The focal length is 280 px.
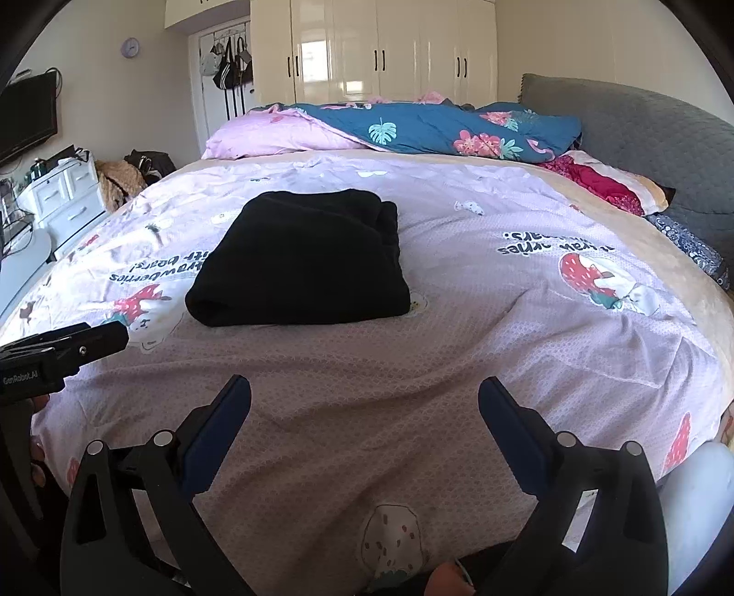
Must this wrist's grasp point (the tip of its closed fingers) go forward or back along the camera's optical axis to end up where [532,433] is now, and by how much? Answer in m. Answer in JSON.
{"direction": "back", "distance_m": 0.063}

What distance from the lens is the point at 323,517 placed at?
11.1cm

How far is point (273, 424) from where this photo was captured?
15.5 cm

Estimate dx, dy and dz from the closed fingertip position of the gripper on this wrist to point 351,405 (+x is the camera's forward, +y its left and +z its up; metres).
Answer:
(0.032, 0.009, -0.026)

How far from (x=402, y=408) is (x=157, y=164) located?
8.414 ft

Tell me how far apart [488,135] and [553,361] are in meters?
1.049

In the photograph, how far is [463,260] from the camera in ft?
1.033

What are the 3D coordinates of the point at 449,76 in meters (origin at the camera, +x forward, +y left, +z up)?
(1.972, -0.810, 2.166)

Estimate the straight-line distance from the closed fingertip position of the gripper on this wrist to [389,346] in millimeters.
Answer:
78

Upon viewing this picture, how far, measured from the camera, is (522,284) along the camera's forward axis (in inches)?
10.76

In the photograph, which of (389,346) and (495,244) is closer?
(389,346)

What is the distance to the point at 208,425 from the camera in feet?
0.230

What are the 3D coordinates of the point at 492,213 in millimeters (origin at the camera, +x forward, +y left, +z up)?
(440, -222, 154)

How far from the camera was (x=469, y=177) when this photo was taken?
1.953 ft

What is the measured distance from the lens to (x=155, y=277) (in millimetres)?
322

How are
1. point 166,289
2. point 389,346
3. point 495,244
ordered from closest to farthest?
point 389,346, point 166,289, point 495,244

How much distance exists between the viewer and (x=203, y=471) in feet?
0.198

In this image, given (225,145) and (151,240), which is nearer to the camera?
(151,240)

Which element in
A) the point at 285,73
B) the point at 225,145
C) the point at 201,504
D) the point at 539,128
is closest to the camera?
the point at 201,504

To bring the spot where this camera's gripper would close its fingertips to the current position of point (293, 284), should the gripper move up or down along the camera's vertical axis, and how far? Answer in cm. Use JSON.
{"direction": "up", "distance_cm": 5.0}

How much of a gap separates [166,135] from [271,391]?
321.7 centimetres

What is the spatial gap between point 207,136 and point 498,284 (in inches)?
148.10

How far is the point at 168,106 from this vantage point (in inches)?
73.49

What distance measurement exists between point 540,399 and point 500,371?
3.5 centimetres

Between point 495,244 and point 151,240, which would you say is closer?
point 495,244

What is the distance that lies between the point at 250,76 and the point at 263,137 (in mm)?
2295

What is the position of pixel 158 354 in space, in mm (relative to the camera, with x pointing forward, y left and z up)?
(198, 185, -47)
